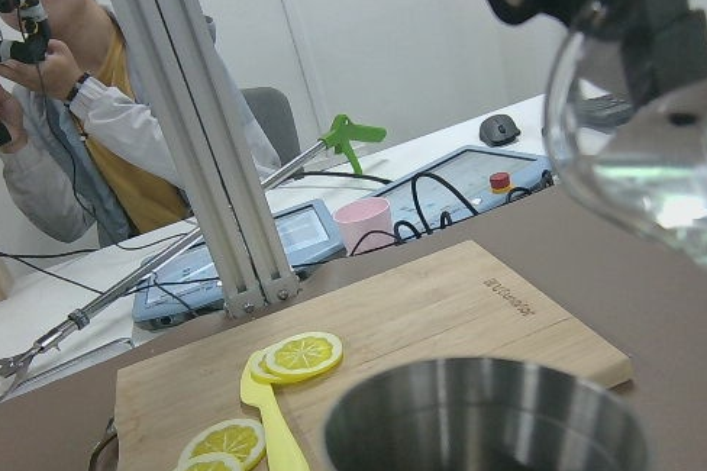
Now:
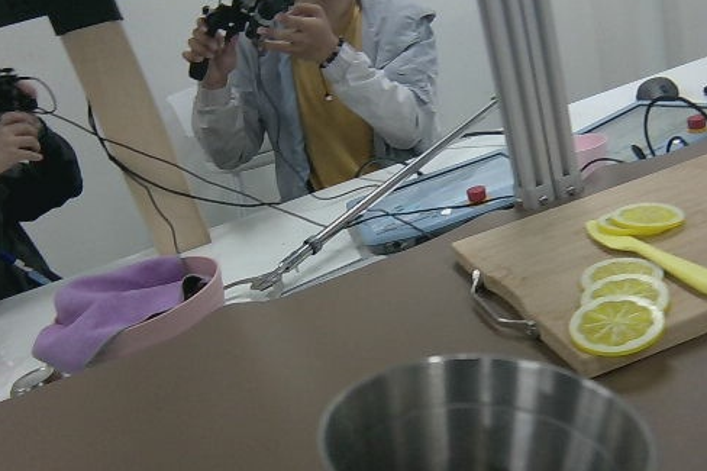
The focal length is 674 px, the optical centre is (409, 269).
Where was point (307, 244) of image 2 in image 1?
[70, 318]
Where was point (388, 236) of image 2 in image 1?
[157, 312]
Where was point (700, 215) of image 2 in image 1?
[361, 353]
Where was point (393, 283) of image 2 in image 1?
[48, 417]
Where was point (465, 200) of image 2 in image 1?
hidden
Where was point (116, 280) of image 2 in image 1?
out of view
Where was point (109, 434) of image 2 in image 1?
out of view
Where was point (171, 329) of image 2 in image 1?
out of view
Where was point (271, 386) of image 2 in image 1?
out of view
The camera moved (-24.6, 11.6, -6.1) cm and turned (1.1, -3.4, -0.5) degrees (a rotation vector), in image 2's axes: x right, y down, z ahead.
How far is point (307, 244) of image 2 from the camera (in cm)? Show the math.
In image 1: (70, 318)
Lens distortion: small
Corrected for the turn = (70, 318) rotated by (-1.1, 3.4, 0.5) degrees = (118, 327)
Disparity in x = 118 − 307 = -189 px
Pixels from centre = 118 − 409 = -291 px
Depth = (focal length × move right − pixels from centre × move ahead) ÷ disparity = (674 × (-24.6) − (-291) × (-6.1)) ÷ (-189) = (-16580.4 − 1775.1) ÷ (-189) = -18355.5 ÷ (-189) = 97.1 cm
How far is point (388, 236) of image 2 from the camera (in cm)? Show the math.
In image 1: (157, 312)
Lens distortion: small
Corrected for the turn = (157, 312) rotated by (-1.1, 3.4, 0.5) degrees = (201, 322)
Disparity in x = 201 − 388 = -187 px
Pixels from centre = 201 − 409 = -208 px
Depth = (focal length × move right − pixels from centre × move ahead) ÷ disparity = (674 × (-24.6) − (-208) × (-6.1)) ÷ (-187) = (-16580.4 − 1268.8) ÷ (-187) = -17849.2 ÷ (-187) = 95.5 cm
